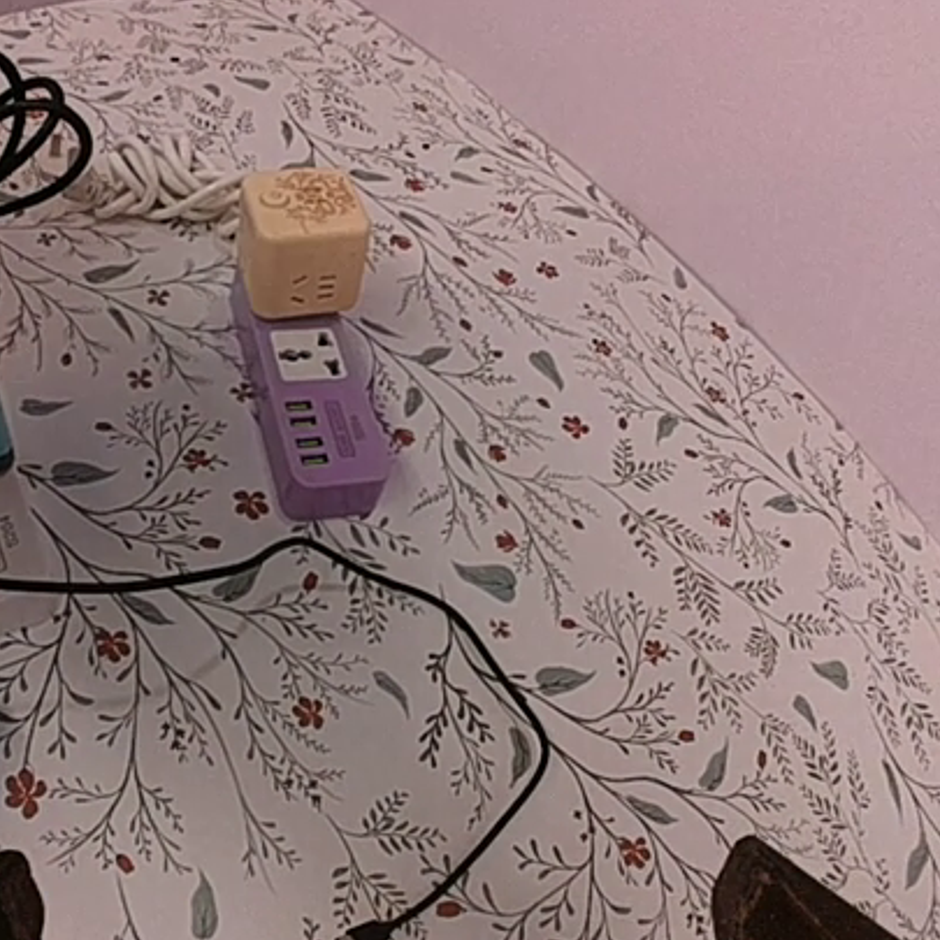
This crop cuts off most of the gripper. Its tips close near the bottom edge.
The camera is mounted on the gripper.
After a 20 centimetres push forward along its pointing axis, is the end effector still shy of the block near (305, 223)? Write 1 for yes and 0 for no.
1
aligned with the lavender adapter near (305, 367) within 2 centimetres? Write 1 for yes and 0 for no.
0
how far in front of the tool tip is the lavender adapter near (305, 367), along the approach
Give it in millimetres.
317
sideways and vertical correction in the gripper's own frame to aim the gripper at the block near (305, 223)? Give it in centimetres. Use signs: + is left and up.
(2.9, 5.2)
